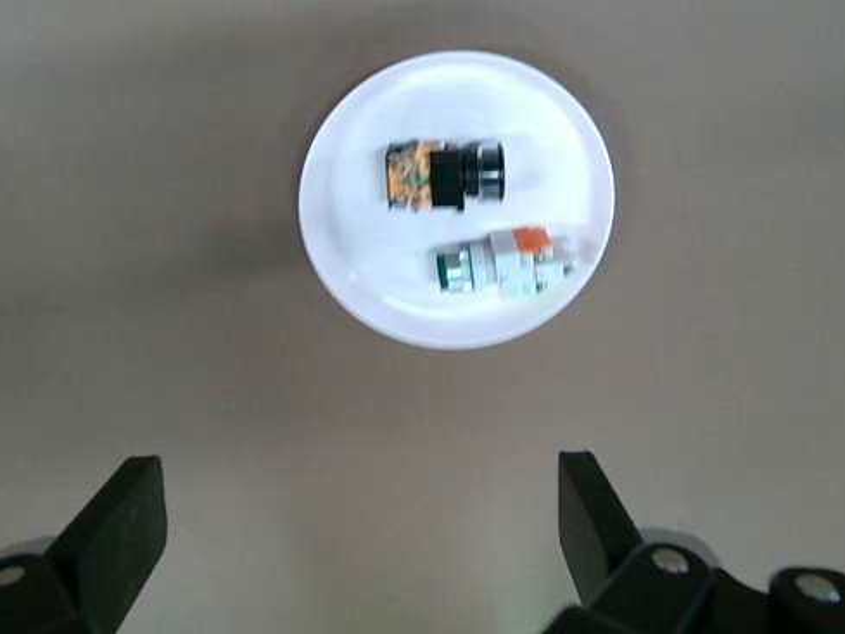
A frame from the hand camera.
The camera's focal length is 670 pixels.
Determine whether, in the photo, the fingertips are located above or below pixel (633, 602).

Above.

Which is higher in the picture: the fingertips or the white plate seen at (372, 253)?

The white plate seen at (372, 253).

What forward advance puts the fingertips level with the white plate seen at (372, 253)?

Roughly 25.9 cm.

